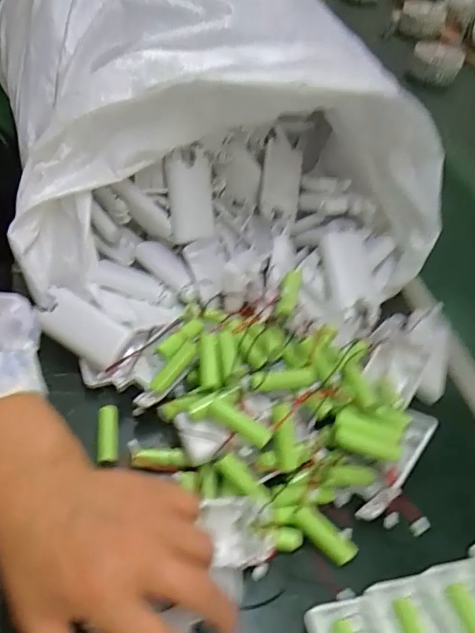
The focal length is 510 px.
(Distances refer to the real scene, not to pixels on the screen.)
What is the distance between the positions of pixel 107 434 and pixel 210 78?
0.305 meters

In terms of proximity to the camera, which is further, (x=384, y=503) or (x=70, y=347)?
(x=70, y=347)

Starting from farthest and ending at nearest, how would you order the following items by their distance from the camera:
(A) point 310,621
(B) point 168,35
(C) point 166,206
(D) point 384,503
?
(C) point 166,206 > (B) point 168,35 > (D) point 384,503 > (A) point 310,621

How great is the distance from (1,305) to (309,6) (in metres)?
0.432

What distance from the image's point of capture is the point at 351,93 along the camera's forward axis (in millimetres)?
460

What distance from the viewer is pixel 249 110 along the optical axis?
0.486 m

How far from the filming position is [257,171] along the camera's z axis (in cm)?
57.8

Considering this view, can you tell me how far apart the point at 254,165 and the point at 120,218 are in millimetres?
160

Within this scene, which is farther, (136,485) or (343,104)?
(343,104)

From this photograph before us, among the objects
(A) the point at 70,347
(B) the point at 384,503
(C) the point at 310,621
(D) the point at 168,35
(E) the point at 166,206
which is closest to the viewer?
(C) the point at 310,621

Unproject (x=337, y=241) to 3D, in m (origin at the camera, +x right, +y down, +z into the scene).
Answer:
(0.095, -0.072, 0.525)

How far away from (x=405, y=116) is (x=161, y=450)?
346 mm

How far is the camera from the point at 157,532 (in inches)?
10.56

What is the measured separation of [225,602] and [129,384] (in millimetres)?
193

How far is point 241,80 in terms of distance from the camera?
0.443 metres

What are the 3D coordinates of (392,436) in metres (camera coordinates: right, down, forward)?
(0.116, 0.094, 0.396)

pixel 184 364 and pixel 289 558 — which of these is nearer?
pixel 289 558

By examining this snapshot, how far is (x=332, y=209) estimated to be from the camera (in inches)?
21.14

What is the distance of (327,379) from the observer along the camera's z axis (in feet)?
1.338

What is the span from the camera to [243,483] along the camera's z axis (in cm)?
36.6

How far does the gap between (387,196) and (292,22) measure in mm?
191

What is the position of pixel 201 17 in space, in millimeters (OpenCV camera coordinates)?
(-36, -272, 489)

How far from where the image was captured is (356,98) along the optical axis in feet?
1.530
